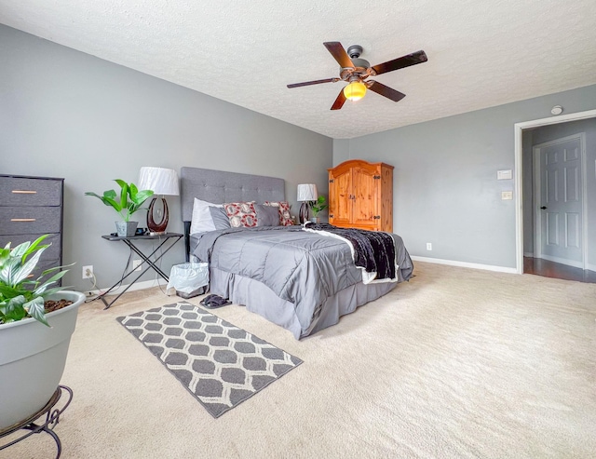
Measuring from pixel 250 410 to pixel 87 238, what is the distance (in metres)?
2.52

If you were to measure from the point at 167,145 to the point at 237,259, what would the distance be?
5.99 ft

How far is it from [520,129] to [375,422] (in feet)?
14.5

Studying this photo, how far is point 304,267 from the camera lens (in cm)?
184

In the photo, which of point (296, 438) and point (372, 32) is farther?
point (372, 32)

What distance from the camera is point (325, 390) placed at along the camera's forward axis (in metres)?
1.33

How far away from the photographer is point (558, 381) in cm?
140

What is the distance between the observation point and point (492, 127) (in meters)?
3.94

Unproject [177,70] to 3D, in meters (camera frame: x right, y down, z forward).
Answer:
(-1.32, -1.75, 2.90)

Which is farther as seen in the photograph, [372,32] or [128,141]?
[128,141]

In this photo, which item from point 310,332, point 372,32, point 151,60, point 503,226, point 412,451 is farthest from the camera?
point 503,226

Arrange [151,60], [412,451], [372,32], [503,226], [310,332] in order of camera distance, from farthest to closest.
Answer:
[503,226] > [151,60] > [372,32] > [310,332] > [412,451]

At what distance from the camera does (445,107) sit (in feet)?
13.0

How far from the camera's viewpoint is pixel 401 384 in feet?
4.54

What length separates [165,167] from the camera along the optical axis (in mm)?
3182

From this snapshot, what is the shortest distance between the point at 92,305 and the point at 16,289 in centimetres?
211

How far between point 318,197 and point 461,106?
8.50ft

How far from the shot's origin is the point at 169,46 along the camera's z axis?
2473 millimetres

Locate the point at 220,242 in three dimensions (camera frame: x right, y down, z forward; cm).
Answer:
(-79, 13, 269)

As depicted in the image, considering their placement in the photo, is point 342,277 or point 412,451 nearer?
point 412,451

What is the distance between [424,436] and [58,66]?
3901 millimetres

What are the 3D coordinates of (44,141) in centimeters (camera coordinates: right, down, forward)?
(-233, -81, 242)

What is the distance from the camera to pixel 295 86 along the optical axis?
248 centimetres
